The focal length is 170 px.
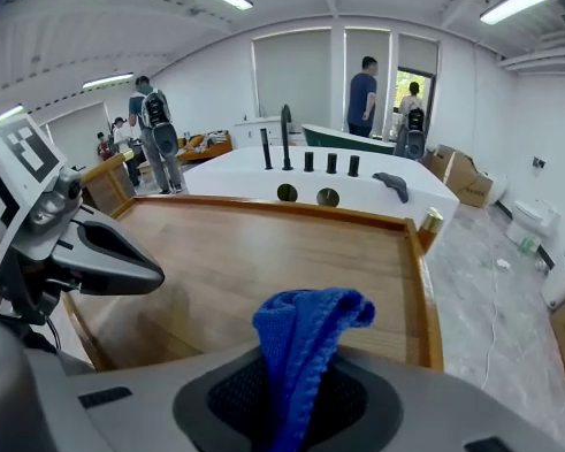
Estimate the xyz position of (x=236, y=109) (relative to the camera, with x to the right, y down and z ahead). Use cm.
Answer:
(-100.3, -255.2, 352.3)

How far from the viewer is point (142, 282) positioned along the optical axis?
0.13 metres

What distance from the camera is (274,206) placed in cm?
27.4

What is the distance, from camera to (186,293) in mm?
168

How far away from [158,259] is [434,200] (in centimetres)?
92.3

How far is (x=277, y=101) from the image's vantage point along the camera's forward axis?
3.32m

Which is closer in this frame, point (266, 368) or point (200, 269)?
point (266, 368)

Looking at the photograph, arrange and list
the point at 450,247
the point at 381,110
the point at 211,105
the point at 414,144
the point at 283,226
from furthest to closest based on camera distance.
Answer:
the point at 211,105 → the point at 381,110 → the point at 414,144 → the point at 450,247 → the point at 283,226

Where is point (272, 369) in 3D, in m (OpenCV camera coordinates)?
(-0.006, 0.068, 0.067)

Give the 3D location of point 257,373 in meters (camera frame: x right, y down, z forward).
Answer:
(-0.013, 0.071, 0.067)

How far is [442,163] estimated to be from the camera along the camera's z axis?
1.93m

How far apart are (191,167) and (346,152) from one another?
348.5 centimetres

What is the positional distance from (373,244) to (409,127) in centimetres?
326.3

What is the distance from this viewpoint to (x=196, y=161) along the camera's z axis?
12.794 feet

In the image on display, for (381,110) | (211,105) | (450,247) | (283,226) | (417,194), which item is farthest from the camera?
(211,105)

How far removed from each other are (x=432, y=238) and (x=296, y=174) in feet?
2.28

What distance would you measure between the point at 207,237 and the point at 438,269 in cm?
142.2

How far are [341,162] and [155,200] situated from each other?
0.86m

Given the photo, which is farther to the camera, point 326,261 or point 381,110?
point 381,110

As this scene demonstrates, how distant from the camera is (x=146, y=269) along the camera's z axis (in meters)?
0.14

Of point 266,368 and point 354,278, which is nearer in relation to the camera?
point 266,368

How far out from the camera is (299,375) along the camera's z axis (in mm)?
57

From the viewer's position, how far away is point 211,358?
67mm
